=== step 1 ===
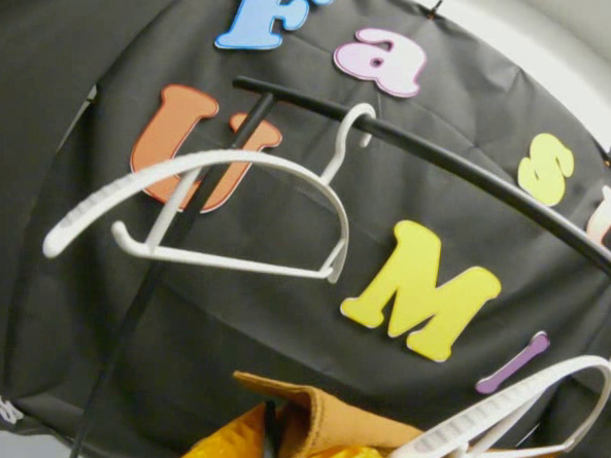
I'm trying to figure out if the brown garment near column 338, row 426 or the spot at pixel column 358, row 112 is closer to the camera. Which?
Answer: brown garment near column 338, row 426
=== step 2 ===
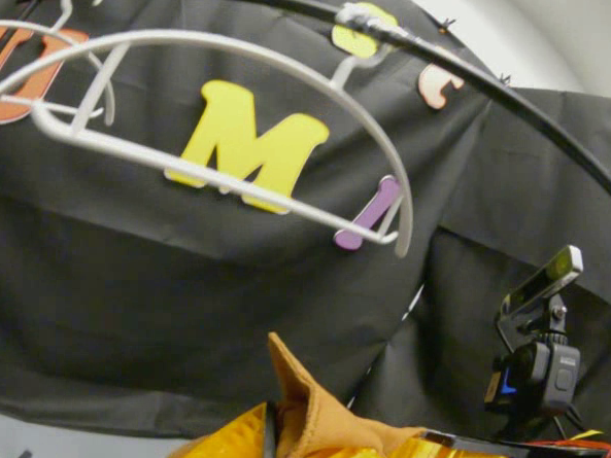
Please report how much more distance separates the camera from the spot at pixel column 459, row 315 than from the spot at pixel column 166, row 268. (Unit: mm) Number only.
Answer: 160
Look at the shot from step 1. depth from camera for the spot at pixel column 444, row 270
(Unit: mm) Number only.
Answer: 756
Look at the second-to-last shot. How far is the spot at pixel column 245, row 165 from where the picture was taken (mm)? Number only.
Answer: 703
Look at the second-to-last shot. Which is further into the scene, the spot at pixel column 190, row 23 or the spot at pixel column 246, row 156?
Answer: spot at pixel column 190, row 23
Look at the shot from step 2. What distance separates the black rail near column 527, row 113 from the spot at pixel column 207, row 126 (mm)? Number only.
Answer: 675
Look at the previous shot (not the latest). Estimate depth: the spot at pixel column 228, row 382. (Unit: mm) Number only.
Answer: 743
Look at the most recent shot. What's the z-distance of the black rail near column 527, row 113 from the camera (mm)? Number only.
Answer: 211
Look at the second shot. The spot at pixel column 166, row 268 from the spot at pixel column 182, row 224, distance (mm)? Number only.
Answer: 138
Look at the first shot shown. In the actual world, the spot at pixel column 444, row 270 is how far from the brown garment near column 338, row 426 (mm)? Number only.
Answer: 743
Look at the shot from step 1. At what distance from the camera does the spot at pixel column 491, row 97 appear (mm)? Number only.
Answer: 766
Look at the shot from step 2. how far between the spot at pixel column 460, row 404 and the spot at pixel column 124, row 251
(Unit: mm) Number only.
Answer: 1201
